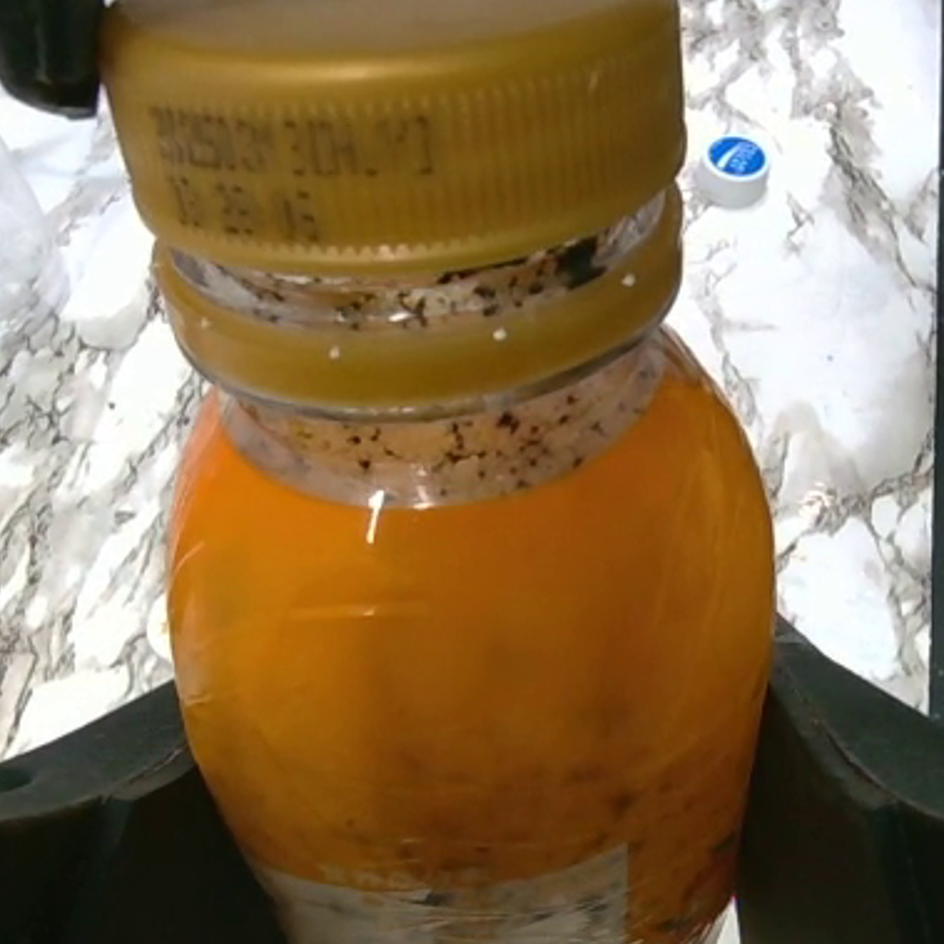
the white cap at (x=731, y=173) span across:
2.9 cm
the white cap at (x=731, y=173) camera depth:
41.1 cm
